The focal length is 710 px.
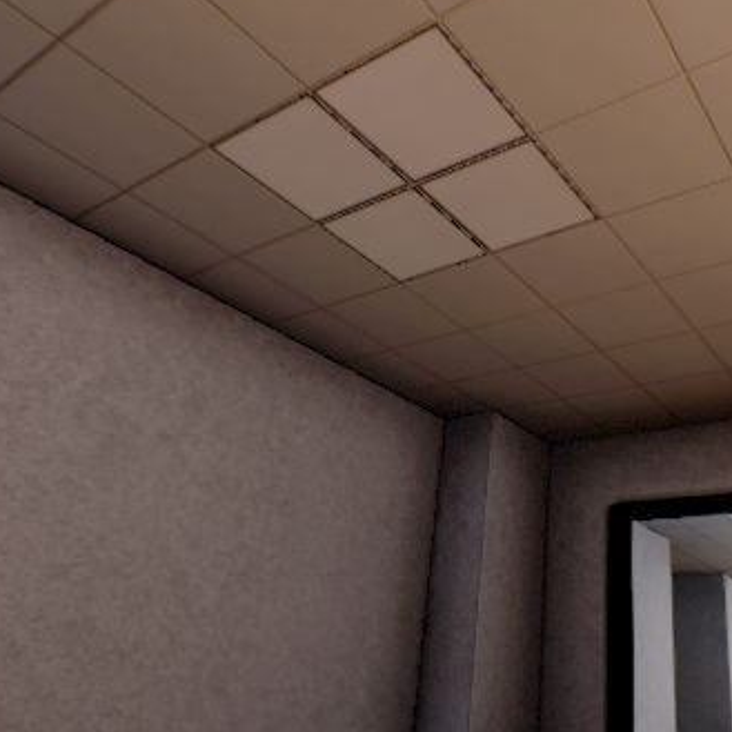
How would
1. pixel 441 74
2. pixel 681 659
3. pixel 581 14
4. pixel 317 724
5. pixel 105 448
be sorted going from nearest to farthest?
pixel 581 14, pixel 441 74, pixel 105 448, pixel 317 724, pixel 681 659

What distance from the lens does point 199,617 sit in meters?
3.26

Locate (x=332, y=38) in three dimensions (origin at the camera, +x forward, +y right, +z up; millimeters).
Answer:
(2071, -71, 914)

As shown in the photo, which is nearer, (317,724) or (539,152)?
(539,152)

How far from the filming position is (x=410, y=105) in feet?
7.34

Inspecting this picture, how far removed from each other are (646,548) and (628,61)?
5999 millimetres

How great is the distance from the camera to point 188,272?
3.45 metres

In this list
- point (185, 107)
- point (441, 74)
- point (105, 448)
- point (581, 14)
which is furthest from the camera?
point (105, 448)

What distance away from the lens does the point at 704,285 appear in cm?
283

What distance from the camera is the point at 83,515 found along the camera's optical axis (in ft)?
9.89

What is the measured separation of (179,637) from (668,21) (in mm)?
2932

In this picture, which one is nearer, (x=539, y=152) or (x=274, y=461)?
(x=539, y=152)

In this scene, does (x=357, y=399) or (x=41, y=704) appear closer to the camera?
(x=41, y=704)

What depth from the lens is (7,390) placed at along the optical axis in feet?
9.58

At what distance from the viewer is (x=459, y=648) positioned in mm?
4011

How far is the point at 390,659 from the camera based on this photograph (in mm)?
4012

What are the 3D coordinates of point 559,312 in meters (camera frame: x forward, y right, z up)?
(3.23, 0.92, 0.25)

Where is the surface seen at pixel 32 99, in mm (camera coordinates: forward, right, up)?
(2559, -1026, 851)

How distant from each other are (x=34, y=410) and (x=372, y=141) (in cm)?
164

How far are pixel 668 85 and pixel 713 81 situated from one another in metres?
0.12

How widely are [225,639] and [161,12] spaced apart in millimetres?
2503

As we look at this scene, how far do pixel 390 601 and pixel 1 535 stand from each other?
205 centimetres

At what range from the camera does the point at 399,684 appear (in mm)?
4025
